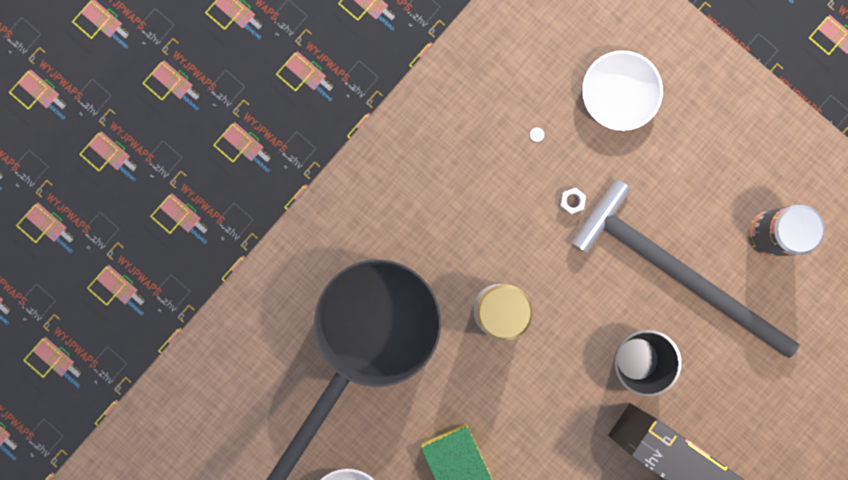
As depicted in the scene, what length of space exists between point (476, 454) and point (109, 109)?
3.910 feet

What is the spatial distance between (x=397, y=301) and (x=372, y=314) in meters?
0.040

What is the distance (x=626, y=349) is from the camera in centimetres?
149.8

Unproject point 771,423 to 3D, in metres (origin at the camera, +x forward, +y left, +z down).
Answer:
(1.498, -0.492, 0.260)

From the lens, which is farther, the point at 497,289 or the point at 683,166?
the point at 683,166

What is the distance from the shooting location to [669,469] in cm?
132.3

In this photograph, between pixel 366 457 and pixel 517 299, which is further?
pixel 366 457

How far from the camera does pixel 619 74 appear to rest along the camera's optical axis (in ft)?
4.963

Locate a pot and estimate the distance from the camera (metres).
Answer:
(368, 337), 1.499 metres

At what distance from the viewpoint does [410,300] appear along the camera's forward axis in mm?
1500

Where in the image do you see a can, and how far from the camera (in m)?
(503, 311), 1.394 m

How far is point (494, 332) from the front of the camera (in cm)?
139.3

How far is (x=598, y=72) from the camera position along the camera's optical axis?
150.3 centimetres

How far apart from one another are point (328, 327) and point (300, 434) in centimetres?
17.4

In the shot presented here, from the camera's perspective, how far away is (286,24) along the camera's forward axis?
7.284 ft

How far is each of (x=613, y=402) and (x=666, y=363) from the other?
0.315 feet

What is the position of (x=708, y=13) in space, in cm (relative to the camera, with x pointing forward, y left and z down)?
(222.1, -59.7, -47.5)

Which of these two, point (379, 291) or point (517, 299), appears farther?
point (379, 291)

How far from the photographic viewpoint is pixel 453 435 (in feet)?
4.805
